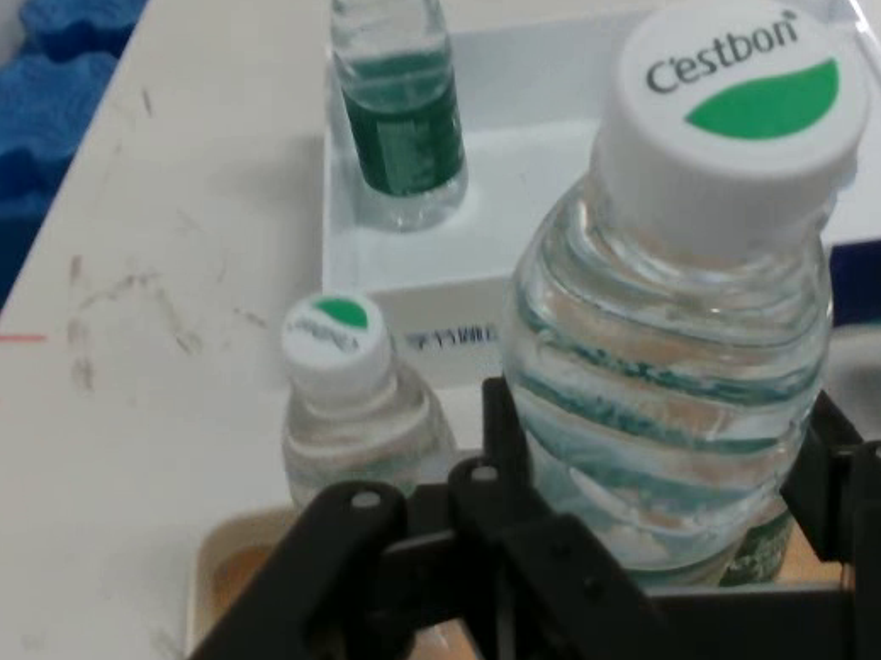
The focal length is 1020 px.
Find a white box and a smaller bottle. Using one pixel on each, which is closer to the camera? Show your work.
White box: pixel (533, 80), depth ~ 61.8 cm
Smaller bottle: pixel (364, 414), depth ~ 31.9 cm
Depths: 31.9 < 61.8
Answer: smaller bottle
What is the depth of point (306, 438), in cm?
32.5
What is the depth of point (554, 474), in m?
0.171
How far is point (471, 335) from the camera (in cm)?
49.5
